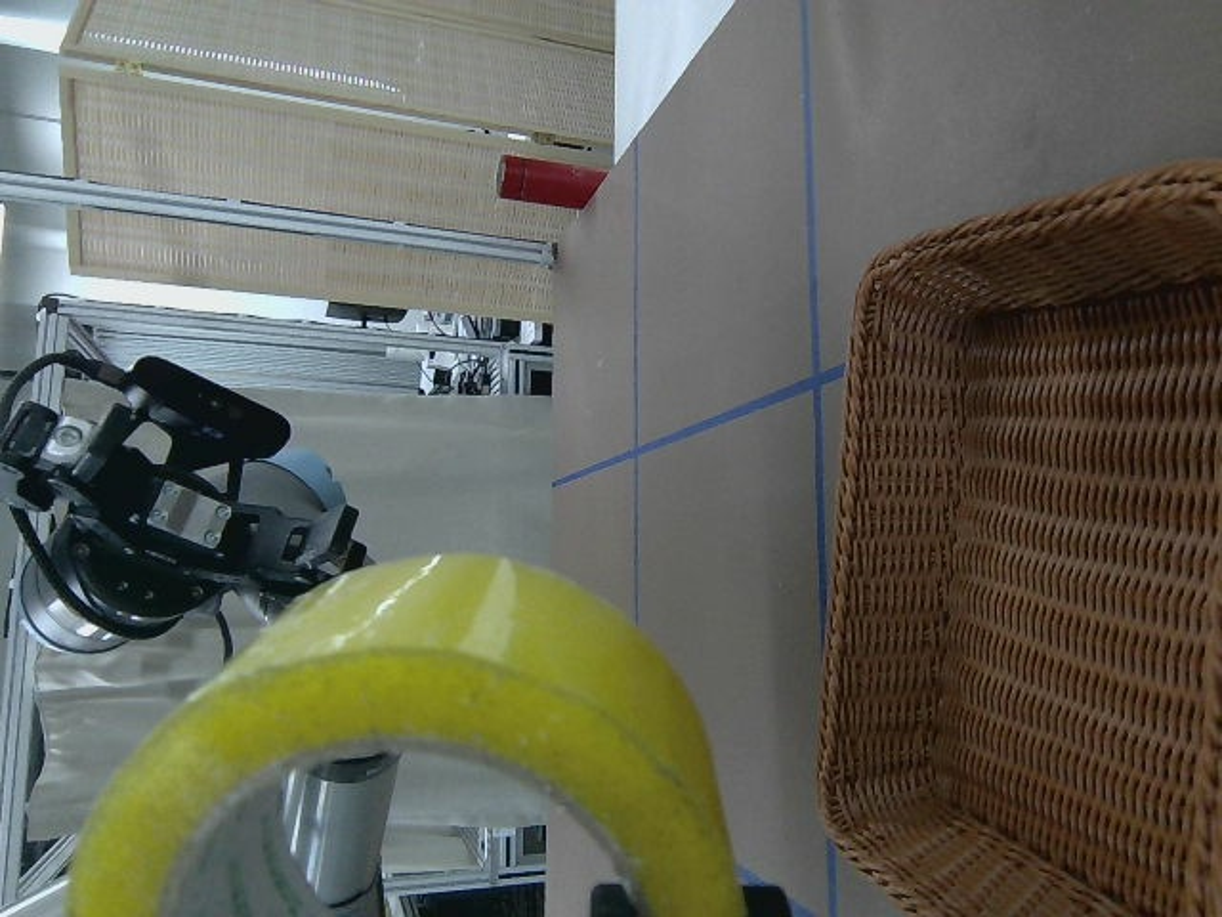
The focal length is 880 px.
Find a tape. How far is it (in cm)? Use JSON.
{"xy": [482, 658], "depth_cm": 10.4}
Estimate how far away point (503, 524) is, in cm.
194.0
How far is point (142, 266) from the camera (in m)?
1.74
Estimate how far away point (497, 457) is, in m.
1.97
